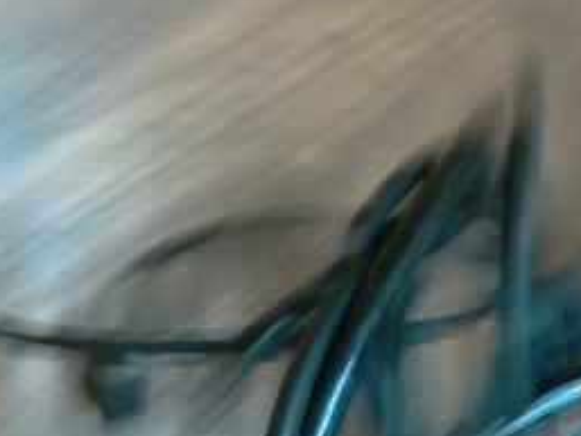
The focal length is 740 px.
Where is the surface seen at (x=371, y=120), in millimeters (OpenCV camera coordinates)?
(26, -31, 243)

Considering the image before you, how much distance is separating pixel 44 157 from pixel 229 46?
6.5 centimetres

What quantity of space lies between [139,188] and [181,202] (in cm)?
1.3

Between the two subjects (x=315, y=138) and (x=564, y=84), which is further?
(x=564, y=84)

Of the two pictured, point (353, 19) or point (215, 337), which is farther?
point (353, 19)

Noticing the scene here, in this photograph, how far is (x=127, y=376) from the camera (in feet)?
0.644

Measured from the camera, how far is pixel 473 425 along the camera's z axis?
0.253 metres

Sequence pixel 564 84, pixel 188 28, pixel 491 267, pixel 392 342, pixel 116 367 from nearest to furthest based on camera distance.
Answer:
pixel 116 367
pixel 188 28
pixel 392 342
pixel 491 267
pixel 564 84

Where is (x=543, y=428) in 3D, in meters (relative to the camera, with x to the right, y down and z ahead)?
(0.094, 0.078, 0.269)

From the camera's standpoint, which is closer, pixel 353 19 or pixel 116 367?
pixel 116 367

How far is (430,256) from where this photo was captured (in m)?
0.250

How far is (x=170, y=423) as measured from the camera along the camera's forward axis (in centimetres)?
20.1

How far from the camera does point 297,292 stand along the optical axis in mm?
224

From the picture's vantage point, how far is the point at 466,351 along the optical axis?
0.255m

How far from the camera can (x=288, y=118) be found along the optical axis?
229 millimetres

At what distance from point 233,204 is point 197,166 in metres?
0.015

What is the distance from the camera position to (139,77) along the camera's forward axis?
20.7 cm

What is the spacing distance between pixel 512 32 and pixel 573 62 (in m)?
0.033

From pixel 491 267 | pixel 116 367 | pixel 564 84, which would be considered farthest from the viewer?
pixel 564 84

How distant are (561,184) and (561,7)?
68 mm

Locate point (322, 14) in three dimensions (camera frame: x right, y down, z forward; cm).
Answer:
(1.0, -6.4, 23.8)

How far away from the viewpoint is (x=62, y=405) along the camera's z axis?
18.7 centimetres
